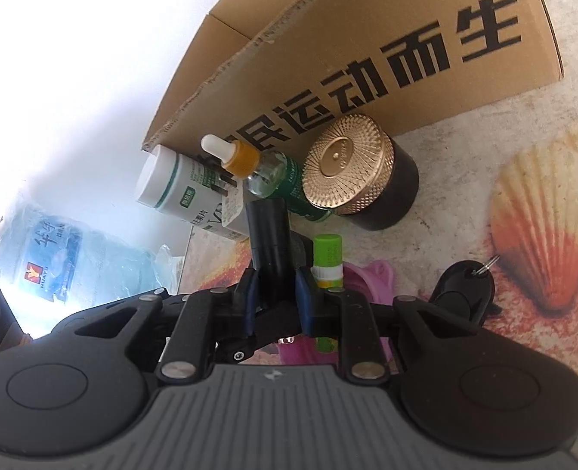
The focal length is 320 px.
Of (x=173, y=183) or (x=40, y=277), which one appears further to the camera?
(x=40, y=277)

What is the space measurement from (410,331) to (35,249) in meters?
0.645

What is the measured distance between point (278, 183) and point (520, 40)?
0.160m

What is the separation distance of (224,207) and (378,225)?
12.1 centimetres

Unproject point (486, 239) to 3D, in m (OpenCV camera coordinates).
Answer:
(0.096, 0.004, 0.136)

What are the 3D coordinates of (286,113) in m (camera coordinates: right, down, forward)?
(-0.001, -0.075, 0.190)

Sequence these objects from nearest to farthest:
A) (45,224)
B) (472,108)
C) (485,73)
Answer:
1. (485,73)
2. (472,108)
3. (45,224)

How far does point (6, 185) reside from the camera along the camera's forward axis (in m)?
0.609

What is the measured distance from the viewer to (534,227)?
0.117m

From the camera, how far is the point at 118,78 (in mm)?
813

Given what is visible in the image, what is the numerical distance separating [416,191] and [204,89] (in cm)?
13.9

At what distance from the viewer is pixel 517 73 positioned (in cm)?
11.9

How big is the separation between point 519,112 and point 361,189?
4.02 inches

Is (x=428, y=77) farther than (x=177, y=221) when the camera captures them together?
No

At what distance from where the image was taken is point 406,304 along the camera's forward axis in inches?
3.50

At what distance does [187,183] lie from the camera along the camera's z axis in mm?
242

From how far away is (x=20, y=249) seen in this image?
45.1 cm

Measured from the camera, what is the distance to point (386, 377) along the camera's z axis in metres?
0.057

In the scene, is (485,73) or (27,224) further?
(27,224)

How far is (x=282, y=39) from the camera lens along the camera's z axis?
131 mm

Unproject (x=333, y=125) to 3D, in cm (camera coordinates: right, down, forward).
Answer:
(2.7, -6.4, 18.2)

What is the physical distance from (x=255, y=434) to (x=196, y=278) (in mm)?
328

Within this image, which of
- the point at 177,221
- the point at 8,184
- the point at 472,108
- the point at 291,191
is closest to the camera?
the point at 472,108
